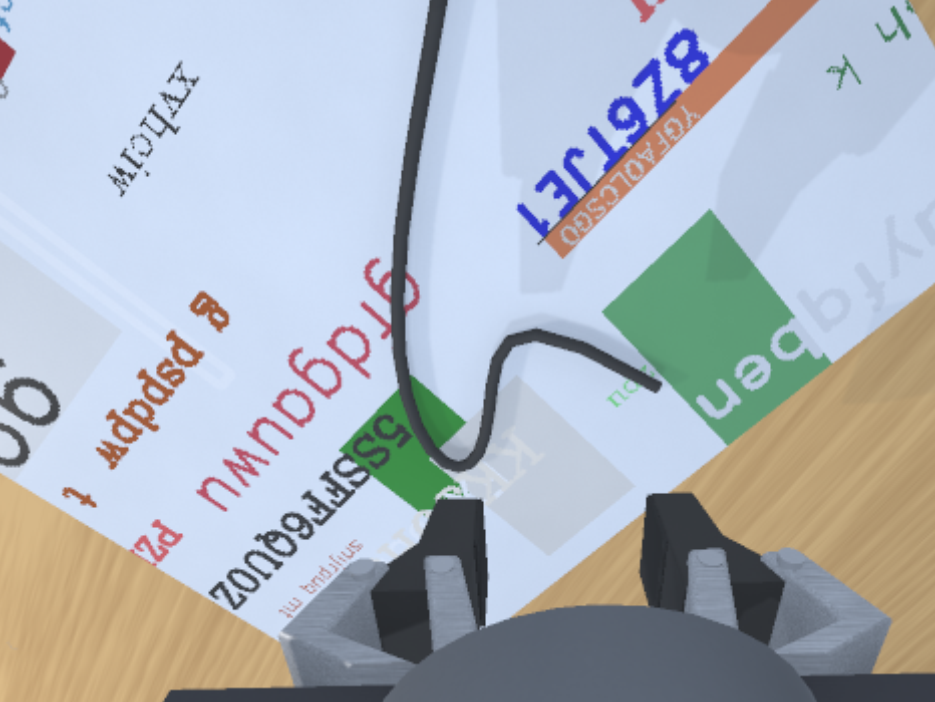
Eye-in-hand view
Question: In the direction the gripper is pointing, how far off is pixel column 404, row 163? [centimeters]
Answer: About 4.6 cm.

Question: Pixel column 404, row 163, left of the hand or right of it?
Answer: Left!

